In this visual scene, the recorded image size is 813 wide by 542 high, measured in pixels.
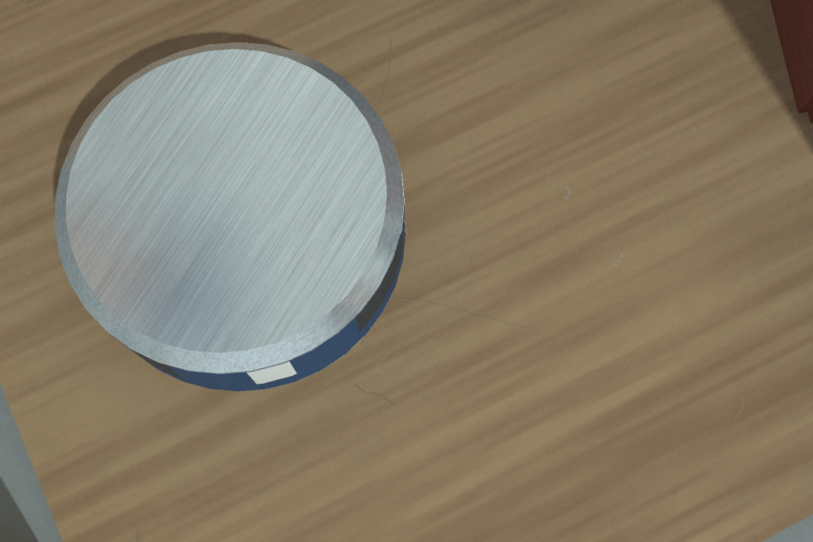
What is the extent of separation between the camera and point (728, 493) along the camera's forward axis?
26.5 cm

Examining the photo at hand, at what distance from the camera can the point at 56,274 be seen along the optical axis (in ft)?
0.927

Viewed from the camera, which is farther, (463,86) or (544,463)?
(463,86)

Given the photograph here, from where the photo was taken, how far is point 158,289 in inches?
9.63

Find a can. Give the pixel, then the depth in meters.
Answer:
(233, 216), 0.249 meters

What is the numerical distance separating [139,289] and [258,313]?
0.029 metres

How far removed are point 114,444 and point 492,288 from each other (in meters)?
0.106

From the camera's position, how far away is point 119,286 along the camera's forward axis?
245 mm

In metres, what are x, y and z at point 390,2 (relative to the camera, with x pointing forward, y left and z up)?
(0.303, 0.005, 0.078)

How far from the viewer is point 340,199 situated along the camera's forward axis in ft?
0.821

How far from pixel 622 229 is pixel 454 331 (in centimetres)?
5.4

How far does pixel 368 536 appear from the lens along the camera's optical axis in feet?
0.863

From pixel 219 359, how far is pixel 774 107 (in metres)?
0.168

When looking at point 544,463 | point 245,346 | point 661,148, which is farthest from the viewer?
point 661,148

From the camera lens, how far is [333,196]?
250 mm

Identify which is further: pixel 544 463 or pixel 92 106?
pixel 92 106

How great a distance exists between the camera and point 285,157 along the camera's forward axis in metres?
0.253

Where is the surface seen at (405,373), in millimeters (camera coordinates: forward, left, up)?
(274, 0, -27)
